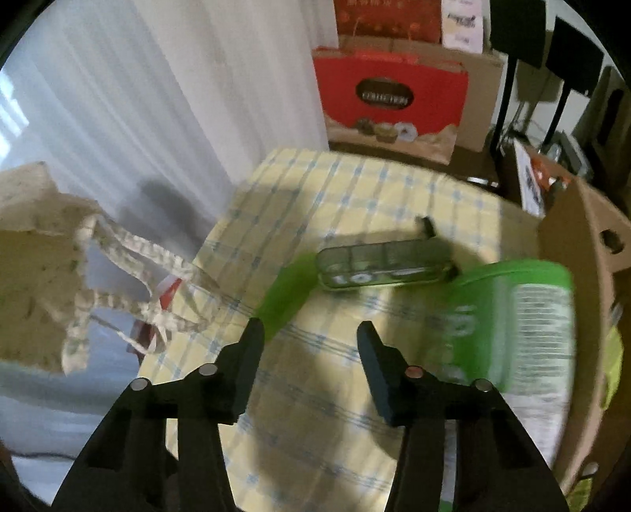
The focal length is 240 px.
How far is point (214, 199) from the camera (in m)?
0.362
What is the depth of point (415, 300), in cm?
19.0
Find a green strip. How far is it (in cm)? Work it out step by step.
Pixel: (286, 292)
Edges: (273, 282), (302, 305)
Size in pixels = √((302 − 273)² + (305 − 282)²) = 37 px
True size ≈ 3.4 cm
Depth = focal length × true size / size in pixels = 240 × 3.4 / 37 = 22.1 cm
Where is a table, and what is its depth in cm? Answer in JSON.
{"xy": [355, 197], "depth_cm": 24.8}
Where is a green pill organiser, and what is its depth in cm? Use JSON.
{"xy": [383, 264], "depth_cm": 16.7}
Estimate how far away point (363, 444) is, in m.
0.145
